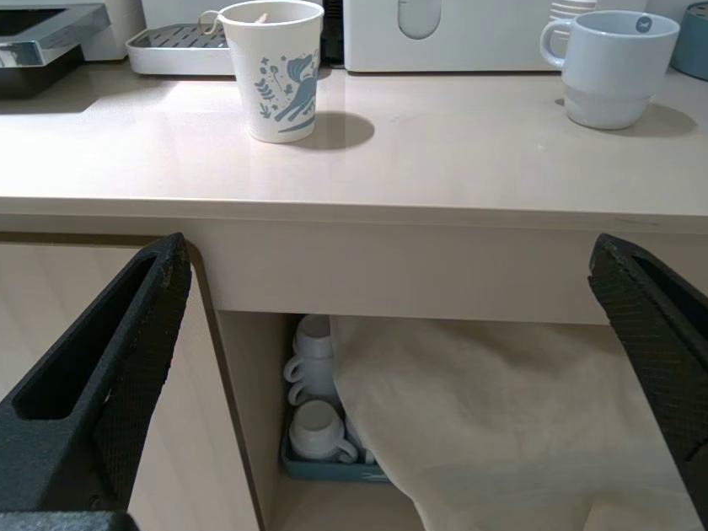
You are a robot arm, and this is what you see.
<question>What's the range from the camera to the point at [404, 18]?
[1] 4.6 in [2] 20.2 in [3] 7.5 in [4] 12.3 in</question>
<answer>[2] 20.2 in</answer>
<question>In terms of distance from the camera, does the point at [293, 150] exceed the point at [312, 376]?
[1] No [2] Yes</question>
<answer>[1] No</answer>
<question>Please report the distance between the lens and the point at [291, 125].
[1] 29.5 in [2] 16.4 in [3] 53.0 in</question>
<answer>[2] 16.4 in</answer>
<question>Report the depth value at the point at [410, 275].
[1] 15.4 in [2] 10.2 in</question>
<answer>[1] 15.4 in</answer>
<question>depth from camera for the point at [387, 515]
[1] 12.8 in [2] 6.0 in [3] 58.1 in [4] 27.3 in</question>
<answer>[4] 27.3 in</answer>
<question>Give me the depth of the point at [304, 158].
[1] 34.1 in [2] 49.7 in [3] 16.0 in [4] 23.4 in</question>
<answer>[3] 16.0 in</answer>
